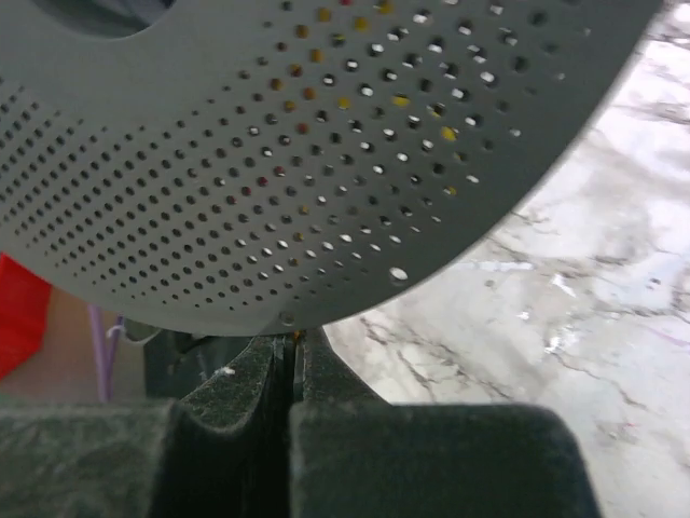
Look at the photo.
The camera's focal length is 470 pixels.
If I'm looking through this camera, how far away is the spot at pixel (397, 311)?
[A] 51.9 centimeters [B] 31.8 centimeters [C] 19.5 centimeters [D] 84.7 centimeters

[B]

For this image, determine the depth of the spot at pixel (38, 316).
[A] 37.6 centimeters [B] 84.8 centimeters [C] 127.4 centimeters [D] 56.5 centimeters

[D]

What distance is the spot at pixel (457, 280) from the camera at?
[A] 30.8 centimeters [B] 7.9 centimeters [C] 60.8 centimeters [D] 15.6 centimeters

[A]

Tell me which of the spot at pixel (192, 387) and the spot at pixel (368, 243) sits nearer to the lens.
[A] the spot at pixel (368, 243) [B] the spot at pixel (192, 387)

[A]

